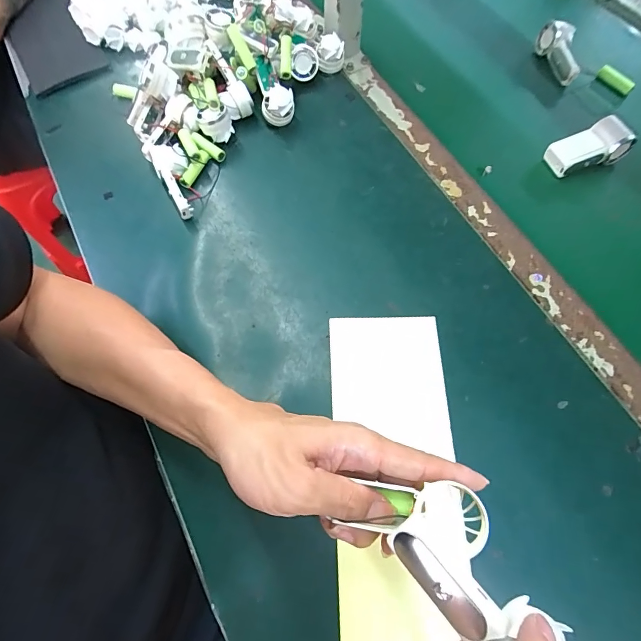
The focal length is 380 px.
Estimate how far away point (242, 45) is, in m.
0.474
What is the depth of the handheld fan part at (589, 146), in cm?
45.7
